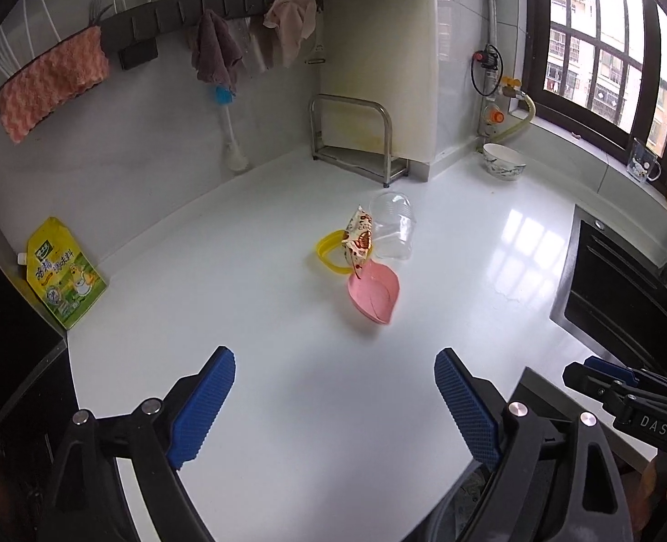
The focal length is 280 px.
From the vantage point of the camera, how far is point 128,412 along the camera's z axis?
0.24 metres

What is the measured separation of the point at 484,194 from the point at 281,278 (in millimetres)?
448

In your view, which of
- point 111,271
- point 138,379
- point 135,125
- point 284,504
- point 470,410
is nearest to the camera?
point 470,410

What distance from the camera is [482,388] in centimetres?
7.8

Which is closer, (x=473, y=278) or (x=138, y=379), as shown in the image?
(x=138, y=379)

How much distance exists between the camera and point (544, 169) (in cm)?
56.6

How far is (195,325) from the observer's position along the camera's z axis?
335mm

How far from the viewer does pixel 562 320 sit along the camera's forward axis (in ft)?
0.98

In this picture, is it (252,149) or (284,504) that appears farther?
(252,149)

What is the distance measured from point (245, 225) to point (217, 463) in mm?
378

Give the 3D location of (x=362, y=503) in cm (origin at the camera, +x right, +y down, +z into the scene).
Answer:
(2.6, 21.2, 18.9)

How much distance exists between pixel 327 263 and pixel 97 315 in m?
0.41

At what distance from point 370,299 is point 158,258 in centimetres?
37.6

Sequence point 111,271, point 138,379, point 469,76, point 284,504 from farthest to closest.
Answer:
1. point 469,76
2. point 111,271
3. point 138,379
4. point 284,504

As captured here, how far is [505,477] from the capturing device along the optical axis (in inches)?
1.65

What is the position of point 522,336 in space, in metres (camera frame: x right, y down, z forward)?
(0.245, 0.084, 0.293)

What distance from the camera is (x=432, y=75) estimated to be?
350 millimetres

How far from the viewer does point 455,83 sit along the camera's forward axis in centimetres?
45.7

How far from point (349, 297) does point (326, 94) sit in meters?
0.45

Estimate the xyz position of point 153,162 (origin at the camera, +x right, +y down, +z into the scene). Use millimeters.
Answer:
(-317, -192, 389)

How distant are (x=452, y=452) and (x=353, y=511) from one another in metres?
0.11

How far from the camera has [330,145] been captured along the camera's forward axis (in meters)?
0.60

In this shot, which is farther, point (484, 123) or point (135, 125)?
point (484, 123)
